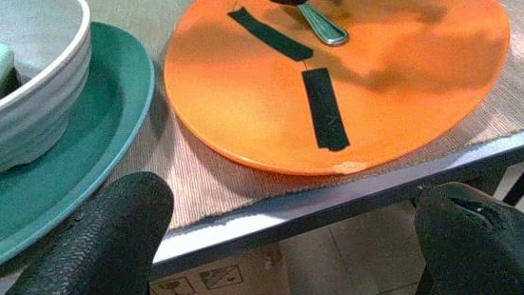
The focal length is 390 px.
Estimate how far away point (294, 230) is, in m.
0.211
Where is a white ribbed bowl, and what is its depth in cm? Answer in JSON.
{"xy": [42, 22], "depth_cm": 25.5}
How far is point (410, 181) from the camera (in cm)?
20.6
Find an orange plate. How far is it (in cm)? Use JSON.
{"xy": [424, 52], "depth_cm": 25.3}
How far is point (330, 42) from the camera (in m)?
0.274
